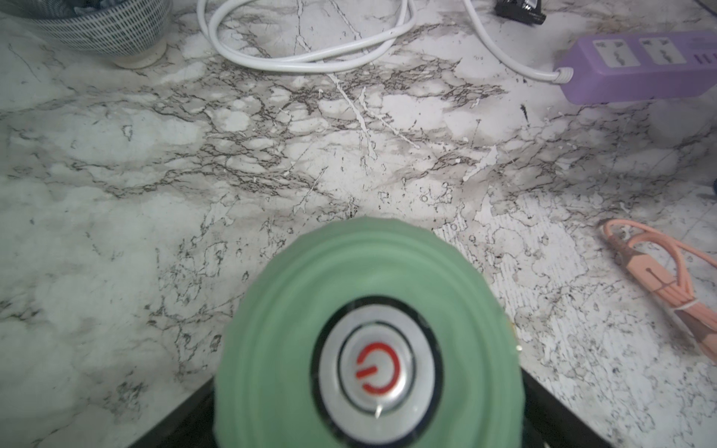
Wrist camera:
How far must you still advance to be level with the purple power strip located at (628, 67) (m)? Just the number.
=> 0.195
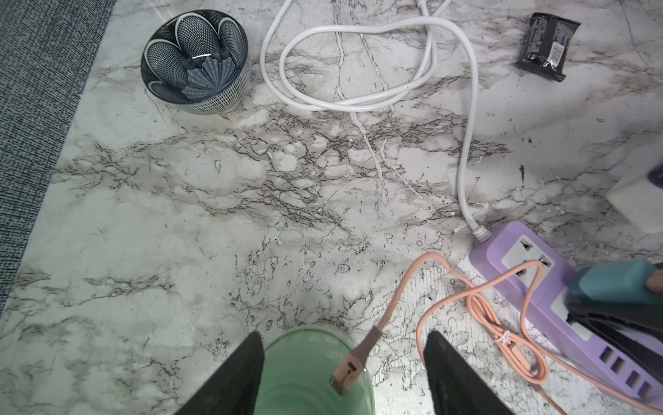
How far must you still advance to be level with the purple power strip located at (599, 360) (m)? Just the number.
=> 0.048
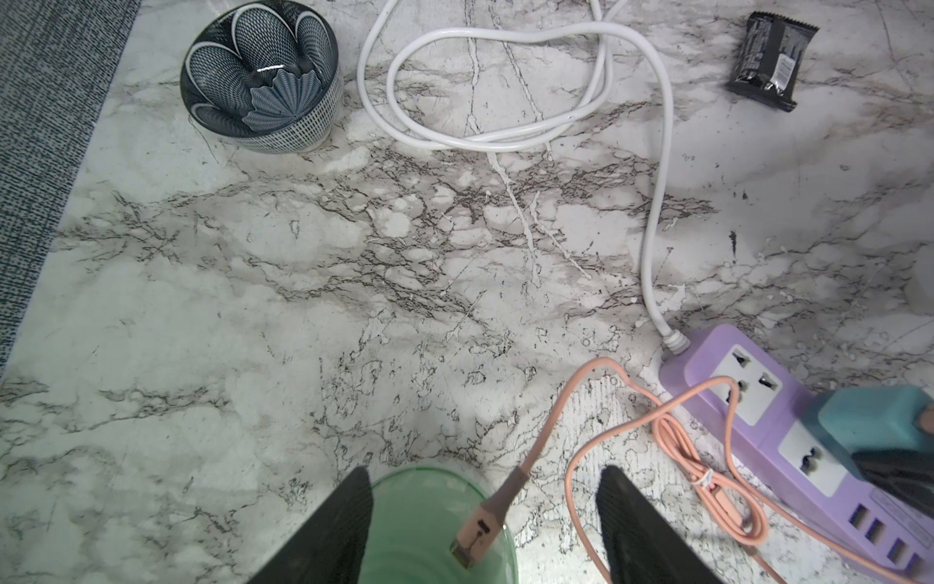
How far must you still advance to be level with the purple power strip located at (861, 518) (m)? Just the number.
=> 0.045
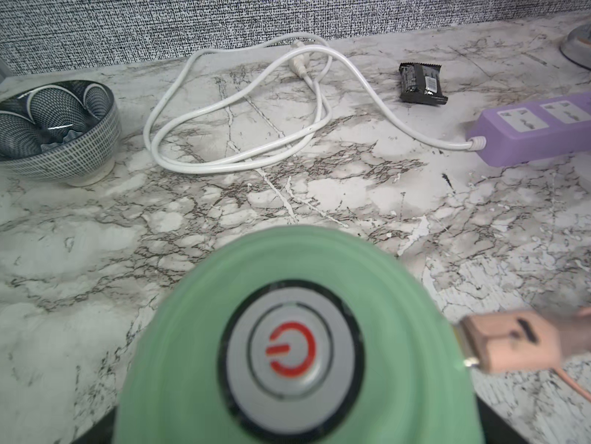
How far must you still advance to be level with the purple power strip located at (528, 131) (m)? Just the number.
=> 0.177
